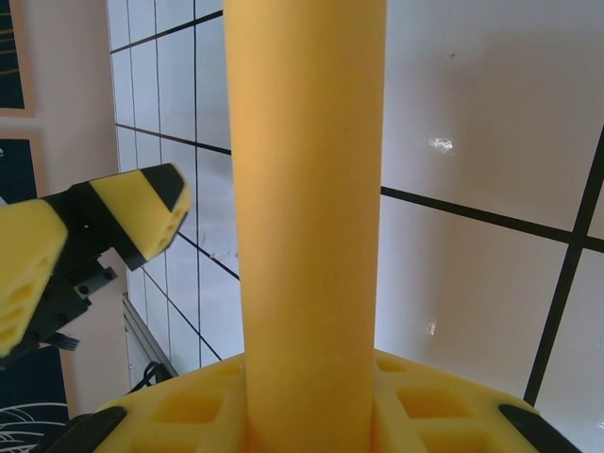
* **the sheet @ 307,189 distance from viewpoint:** 2.0 inches
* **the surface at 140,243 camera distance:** 8.8 inches
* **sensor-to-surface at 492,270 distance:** 5.5 inches
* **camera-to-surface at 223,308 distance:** 13.5 inches
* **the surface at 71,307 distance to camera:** 8.1 inches
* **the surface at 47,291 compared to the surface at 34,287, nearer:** the surface at 34,287
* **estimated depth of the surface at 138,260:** 9.0 inches
